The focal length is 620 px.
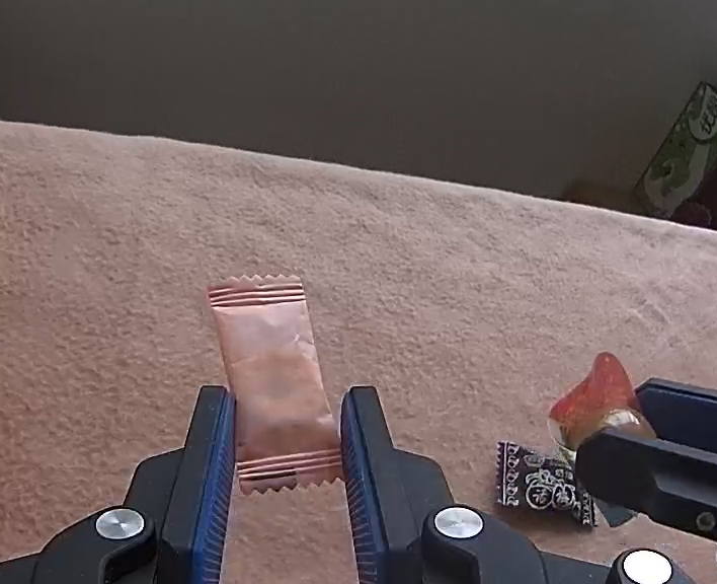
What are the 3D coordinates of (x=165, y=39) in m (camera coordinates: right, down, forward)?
(-0.224, -0.297, 0.665)

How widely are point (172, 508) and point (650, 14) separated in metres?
0.925

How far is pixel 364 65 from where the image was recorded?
75.2 centimetres

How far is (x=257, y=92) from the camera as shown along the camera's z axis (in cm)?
74.7

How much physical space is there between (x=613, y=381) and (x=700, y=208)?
906 millimetres

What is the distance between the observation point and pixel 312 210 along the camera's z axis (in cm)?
30.8

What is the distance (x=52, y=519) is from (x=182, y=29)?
0.632 m

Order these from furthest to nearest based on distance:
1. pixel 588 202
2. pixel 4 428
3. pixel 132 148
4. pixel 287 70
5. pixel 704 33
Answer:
pixel 588 202 > pixel 704 33 > pixel 287 70 > pixel 132 148 > pixel 4 428

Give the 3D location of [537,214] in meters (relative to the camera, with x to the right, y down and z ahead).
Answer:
(0.113, -0.047, 0.378)

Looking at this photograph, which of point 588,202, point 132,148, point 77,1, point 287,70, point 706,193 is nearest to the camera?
point 132,148

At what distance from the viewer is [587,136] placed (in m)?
0.918

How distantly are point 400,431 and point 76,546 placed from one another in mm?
177

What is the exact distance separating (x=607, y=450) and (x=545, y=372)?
0.160 meters

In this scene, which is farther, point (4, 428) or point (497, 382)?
point (497, 382)

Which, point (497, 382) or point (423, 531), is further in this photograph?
point (497, 382)

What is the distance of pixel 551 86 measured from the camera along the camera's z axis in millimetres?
834

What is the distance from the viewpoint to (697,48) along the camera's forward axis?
32.44 inches

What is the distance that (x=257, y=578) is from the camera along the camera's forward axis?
17.9 centimetres

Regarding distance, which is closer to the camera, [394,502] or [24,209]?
[394,502]

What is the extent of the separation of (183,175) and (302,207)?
61 millimetres

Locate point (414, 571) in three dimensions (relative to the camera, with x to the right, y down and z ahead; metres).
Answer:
(0.008, 0.035, 0.073)

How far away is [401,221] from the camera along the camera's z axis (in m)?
0.327

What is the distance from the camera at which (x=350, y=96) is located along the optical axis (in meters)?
0.783
